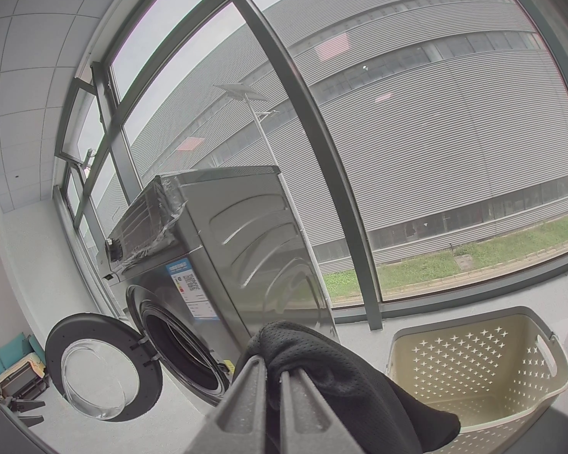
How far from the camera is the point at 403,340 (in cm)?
37.6

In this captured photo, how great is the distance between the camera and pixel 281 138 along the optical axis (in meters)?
0.923

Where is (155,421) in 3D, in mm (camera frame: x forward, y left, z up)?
(574, 629, -950)

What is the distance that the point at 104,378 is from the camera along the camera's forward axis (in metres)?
0.372

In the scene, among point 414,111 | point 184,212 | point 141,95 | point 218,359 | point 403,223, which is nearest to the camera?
point 184,212

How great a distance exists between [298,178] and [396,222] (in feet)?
1.618

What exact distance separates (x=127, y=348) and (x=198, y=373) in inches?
10.08

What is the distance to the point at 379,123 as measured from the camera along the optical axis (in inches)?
29.32

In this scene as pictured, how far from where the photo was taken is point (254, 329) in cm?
30.3

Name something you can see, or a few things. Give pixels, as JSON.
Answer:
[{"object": "cloth", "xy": [352, 394]}, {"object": "basket", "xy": [483, 372]}]

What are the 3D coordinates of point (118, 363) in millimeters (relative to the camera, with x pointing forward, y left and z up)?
(419, 533, -427)

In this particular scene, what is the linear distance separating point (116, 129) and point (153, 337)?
6.090ft

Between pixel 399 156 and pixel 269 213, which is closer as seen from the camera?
pixel 269 213

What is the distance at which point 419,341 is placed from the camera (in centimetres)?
36.4

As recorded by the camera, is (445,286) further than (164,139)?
No

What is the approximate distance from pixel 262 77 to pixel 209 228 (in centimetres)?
93.4

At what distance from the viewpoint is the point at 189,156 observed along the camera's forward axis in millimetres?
1170

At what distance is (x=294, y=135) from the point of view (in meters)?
0.895
